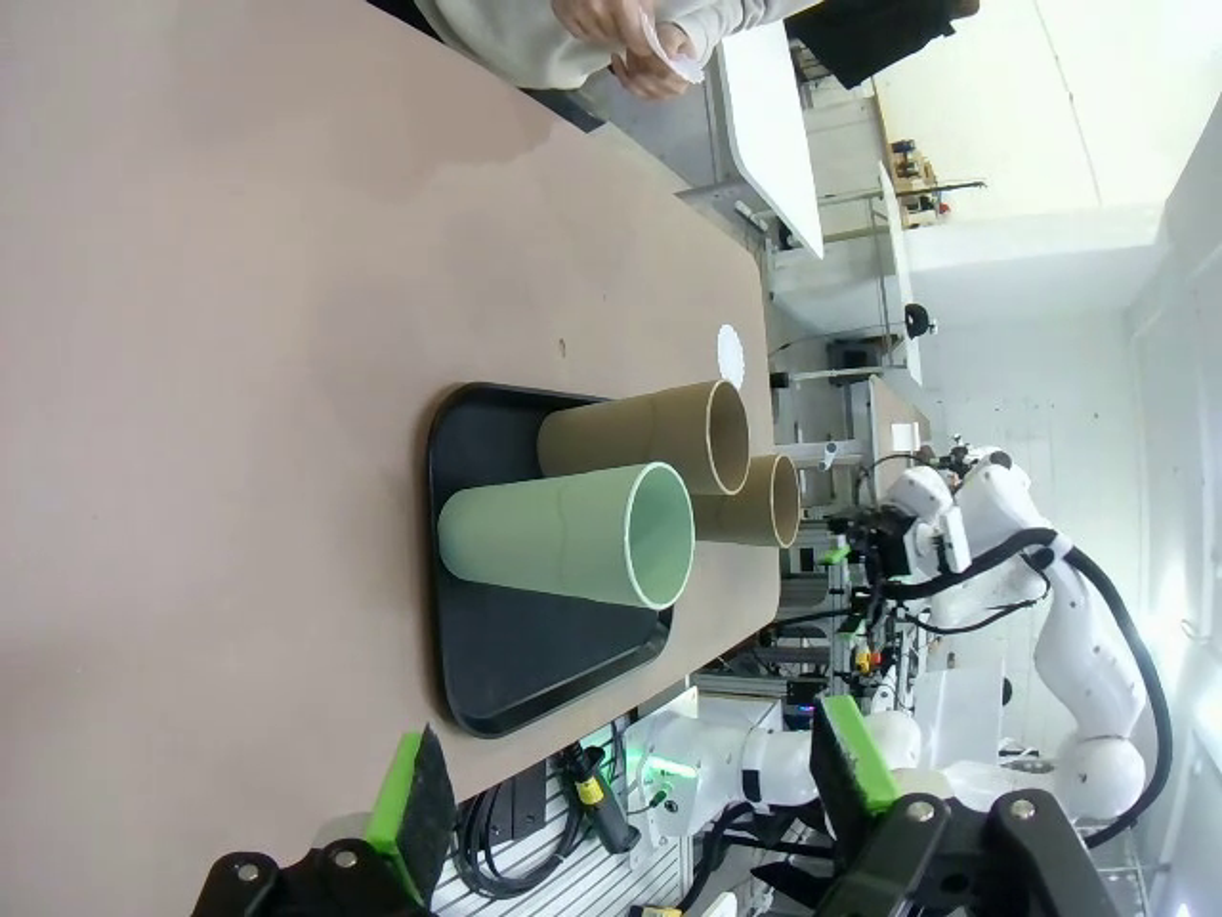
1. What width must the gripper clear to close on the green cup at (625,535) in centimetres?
approx. 7.0 centimetres
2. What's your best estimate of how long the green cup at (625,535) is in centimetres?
approx. 16.9 centimetres
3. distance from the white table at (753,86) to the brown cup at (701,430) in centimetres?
approx. 109.1 centimetres
